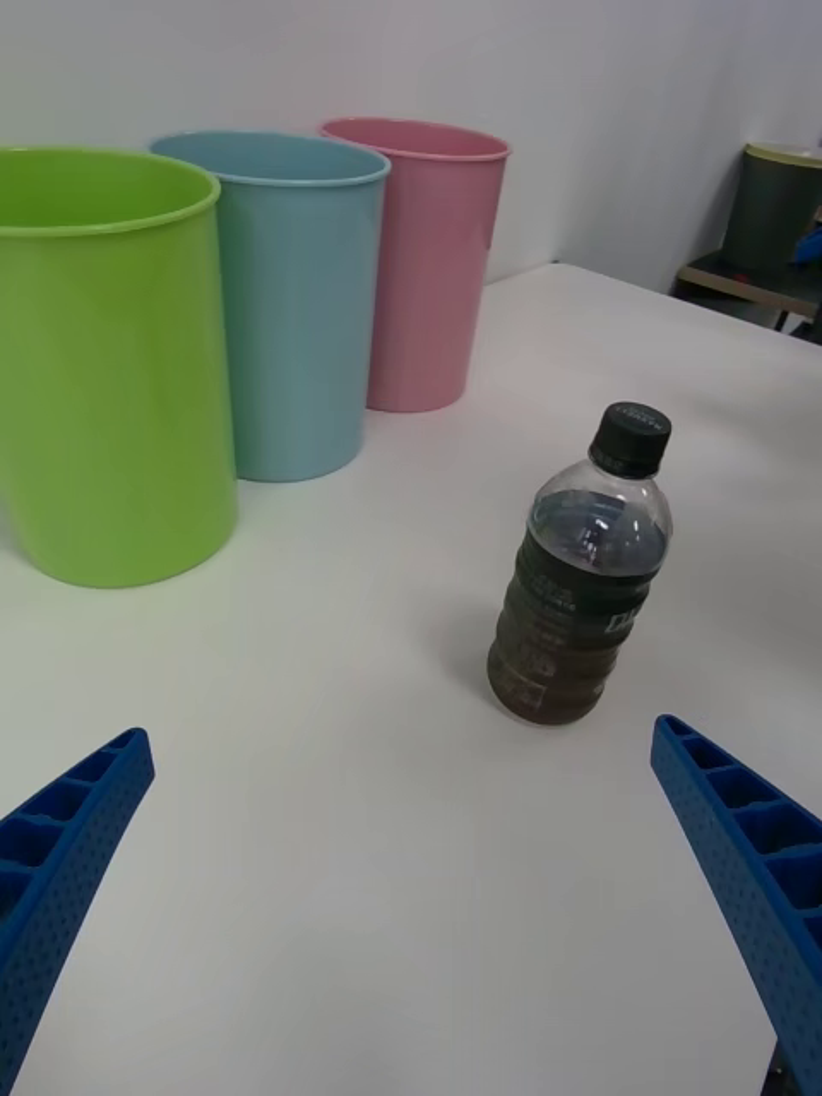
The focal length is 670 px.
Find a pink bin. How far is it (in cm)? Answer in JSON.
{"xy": [420, 257], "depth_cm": 55.2}
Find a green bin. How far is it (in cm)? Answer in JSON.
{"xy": [108, 369], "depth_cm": 34.3}
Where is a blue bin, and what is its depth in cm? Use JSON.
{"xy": [295, 298], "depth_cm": 44.7}
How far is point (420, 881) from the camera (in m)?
0.309
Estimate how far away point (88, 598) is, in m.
0.428
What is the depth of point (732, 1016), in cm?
27.4
